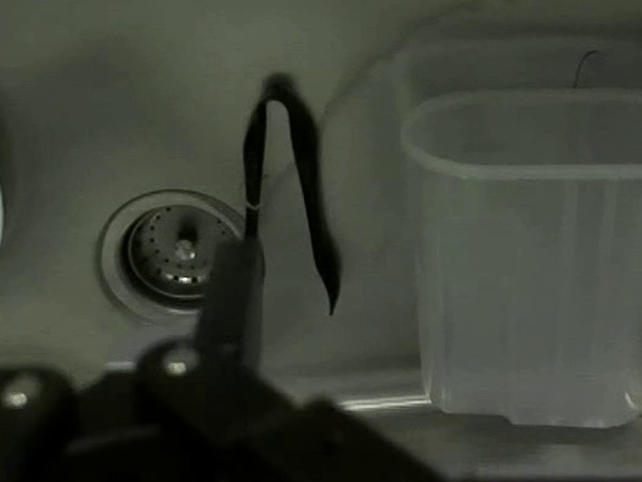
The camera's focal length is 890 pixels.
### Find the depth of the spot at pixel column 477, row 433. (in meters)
The camera is separated from the spot at pixel column 477, row 433 by 0.623 meters.

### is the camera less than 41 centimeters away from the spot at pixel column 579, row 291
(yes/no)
no

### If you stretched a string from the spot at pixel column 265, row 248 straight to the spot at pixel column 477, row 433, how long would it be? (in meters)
Measured point to point, the spot at pixel column 265, row 248 and the spot at pixel column 477, row 433 are 0.193 meters apart.

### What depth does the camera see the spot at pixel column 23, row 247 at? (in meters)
The spot at pixel column 23, row 247 has a depth from the camera of 0.621 meters.

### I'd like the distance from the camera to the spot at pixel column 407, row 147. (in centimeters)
The camera sees the spot at pixel column 407, row 147 at a depth of 50.6 centimeters.

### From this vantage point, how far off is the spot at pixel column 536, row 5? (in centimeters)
From the lens, the spot at pixel column 536, row 5 is about 52.1 centimeters away.

